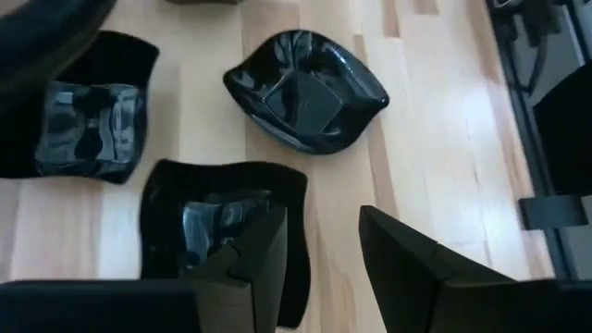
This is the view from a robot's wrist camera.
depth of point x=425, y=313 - 63 millimeters
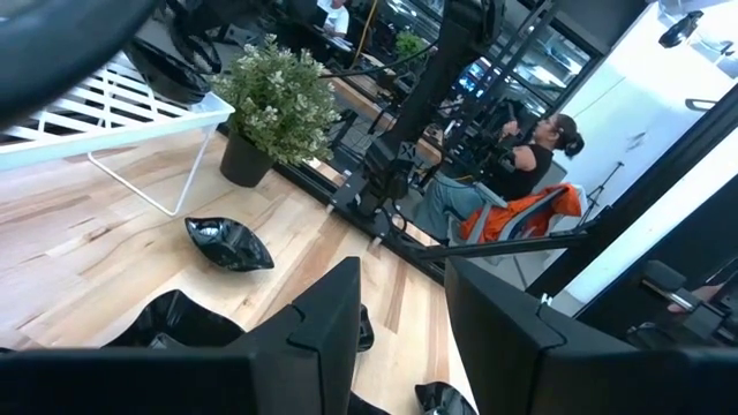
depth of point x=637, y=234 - 3144 millimeters
